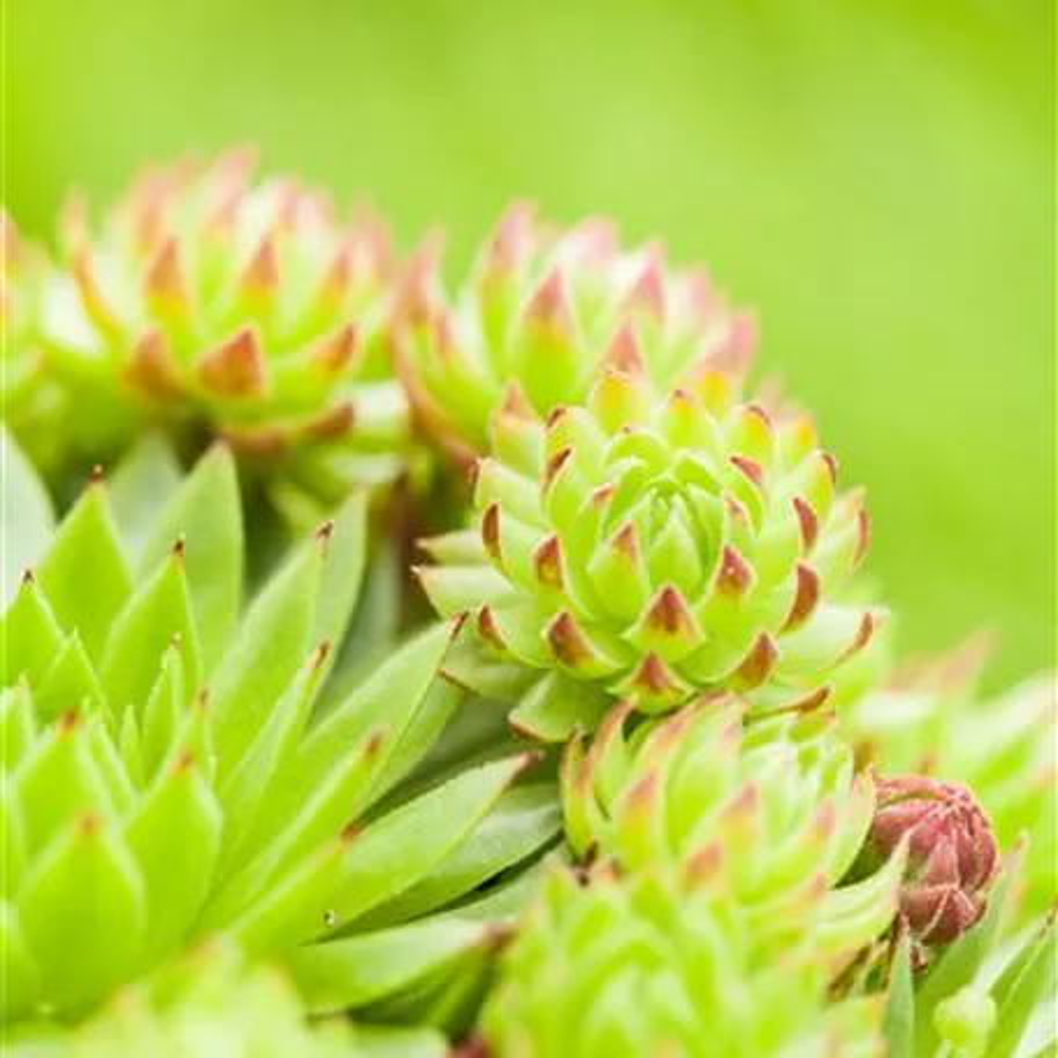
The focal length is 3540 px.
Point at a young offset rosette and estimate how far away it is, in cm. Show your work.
Pixel: (653, 553)
Edge pixels: (421, 571), (866, 544)
Span in pixels = √((866 - 421)² + (571 - 544)²) = 446 px
True span ≈ 2.4 cm
Depth = focal length × true span / span in pixels = 3540 × 2.4 / 446 = 19.0 cm
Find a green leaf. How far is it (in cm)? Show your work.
Pixel: (265, 653)
Edge pixels: (219, 769), (316, 539)
Span in pixels = √((316 - 219)² + (769 - 539)²) = 250 px
True span ≈ 1.4 cm
Depth = focal length × true span / span in pixels = 3540 × 1.4 / 250 = 19.8 cm
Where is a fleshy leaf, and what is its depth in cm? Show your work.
Pixel: (205, 548)
Edge pixels: (200, 460), (212, 669)
Span in pixels = √((212 - 200)² + (669 - 460)²) = 209 px
True span ≈ 1.2 cm
Depth = focal length × true span / span in pixels = 3540 × 1.2 / 209 = 20.3 cm
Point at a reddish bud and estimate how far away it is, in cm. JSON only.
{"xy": [936, 854], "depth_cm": 18.5}
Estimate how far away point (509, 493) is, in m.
0.195
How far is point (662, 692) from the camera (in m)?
0.189
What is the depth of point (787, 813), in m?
0.180
